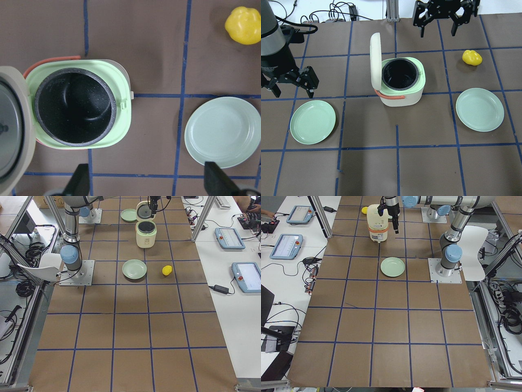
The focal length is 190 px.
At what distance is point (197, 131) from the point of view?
500mm

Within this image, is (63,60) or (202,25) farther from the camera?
(202,25)

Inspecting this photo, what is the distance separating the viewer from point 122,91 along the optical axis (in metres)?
0.308

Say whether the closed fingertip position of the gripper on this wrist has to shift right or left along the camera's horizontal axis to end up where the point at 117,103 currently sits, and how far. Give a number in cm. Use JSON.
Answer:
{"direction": "left", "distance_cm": 3.8}

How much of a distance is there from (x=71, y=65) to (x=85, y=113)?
15.0 cm

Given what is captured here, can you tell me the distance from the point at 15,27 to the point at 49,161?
371mm

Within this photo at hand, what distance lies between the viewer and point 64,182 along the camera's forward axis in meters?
0.556

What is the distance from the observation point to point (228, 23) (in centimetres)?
42.0

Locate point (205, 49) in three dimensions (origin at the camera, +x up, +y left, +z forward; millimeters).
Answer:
(116, -178, 462)

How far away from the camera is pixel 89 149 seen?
0.531 meters

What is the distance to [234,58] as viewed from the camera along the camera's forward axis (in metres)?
0.465

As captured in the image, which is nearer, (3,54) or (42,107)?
(42,107)

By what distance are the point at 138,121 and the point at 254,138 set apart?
309 millimetres

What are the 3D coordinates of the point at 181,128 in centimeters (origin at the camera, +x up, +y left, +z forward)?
(-8.7, -13.1, 51.1)

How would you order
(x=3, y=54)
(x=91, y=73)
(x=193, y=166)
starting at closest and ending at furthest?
(x=91, y=73), (x=3, y=54), (x=193, y=166)

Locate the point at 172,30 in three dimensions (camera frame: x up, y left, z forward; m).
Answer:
(0.160, -0.096, 0.454)

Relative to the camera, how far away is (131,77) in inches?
18.97

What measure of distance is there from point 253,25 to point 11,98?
0.486 m

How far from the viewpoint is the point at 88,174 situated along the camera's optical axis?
0.145 meters

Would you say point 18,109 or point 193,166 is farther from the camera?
point 193,166

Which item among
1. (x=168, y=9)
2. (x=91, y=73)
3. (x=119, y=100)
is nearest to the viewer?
(x=91, y=73)

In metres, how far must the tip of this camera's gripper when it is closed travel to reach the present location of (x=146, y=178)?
0.428

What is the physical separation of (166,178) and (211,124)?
20.2 centimetres

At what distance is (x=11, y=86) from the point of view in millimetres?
292

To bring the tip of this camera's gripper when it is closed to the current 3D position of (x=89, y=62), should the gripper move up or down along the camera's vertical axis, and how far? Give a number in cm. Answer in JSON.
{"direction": "up", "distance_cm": 11.5}

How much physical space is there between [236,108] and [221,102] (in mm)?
43

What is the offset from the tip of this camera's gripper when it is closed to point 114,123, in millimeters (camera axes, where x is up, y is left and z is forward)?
(11, 45, 181)
